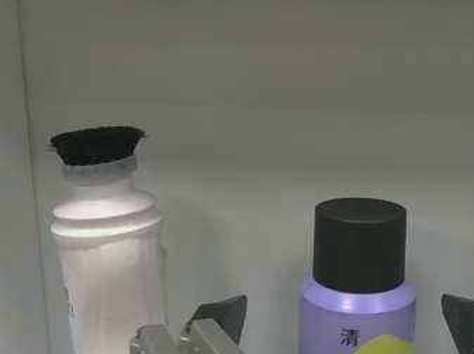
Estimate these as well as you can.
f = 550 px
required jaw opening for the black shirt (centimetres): Not in the image.
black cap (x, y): (x=359, y=247)
